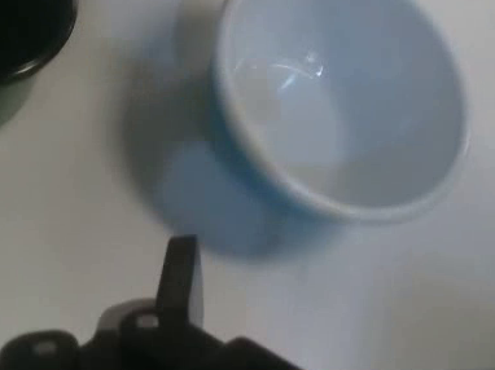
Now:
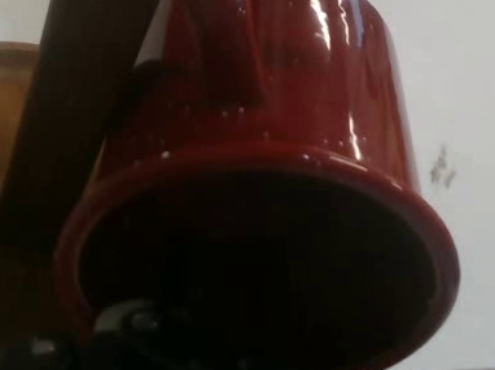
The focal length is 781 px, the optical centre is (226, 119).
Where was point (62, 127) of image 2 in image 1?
out of view
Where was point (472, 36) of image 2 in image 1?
out of view
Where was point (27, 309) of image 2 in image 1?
out of view
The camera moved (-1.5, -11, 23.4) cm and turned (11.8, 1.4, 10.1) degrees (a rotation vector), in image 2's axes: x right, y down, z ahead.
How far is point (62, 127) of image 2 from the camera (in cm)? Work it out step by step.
Match in image 1: out of view, so can't triangulate
Depth by eye ≈ 21.2 cm
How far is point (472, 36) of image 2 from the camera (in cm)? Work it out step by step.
Match in image 1: out of view, so can't triangulate
Depth by eye ≈ 45.1 cm
